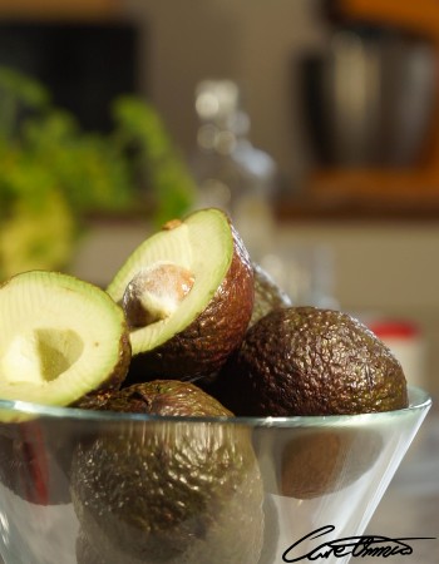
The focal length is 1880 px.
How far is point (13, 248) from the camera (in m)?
1.655
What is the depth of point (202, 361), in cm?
88.1
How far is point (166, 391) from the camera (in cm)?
84.2
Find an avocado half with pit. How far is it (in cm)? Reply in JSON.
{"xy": [186, 297], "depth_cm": 88.5}
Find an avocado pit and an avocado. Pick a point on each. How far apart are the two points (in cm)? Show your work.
Avocado pit: pixel (156, 293), depth ≈ 87.9 cm
Avocado: pixel (311, 367), depth ≈ 87.4 cm
Offset across the image ≈ 8.0 cm
Depth offset = 87.9 - 87.4 = 0.5 cm
Total distance = √(offset across the image² + depth offset²) = √(8.0² + 0.5²) = 8.0 cm
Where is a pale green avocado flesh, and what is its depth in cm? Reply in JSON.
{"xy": [188, 255], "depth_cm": 90.3}
